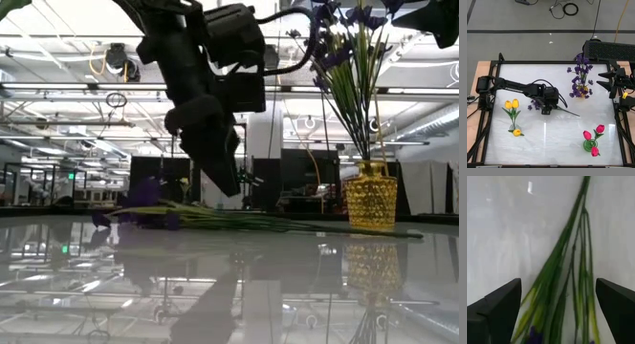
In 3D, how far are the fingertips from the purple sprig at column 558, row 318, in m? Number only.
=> 0.047
